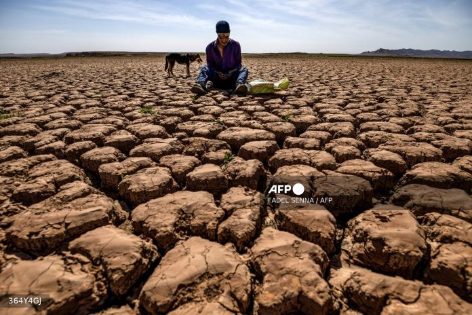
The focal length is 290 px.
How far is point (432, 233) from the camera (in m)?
1.455
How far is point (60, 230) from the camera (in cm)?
146.0
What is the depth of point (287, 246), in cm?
141.8
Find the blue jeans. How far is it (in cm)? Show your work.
Position in the image: (220, 83)
Opposite edges: (197, 77), (247, 79)
Apparent size = √((247 - 197)² + (79 - 77)²) = 50 px
True size ≈ 66.0 cm
Depth = focal length · true size / apparent size = 290 · 66.0 / 50 = 382.8 cm
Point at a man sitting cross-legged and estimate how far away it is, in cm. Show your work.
Position in the image: (222, 65)
Opposite edges: (219, 87), (227, 22)
Apparent size = √((227 - 219)² + (87 - 22)²) = 65 px
True size ≈ 85.9 cm
Depth = focal length · true size / apparent size = 290 · 85.9 / 65 = 383.2 cm
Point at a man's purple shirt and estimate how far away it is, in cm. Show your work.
Position in the image: (227, 56)
Opposite edges: (207, 59), (240, 55)
Apparent size = √((240 - 207)² + (59 - 55)²) = 33 px
True size ≈ 43.9 cm
Depth = focal length · true size / apparent size = 290 · 43.9 / 33 = 385.8 cm
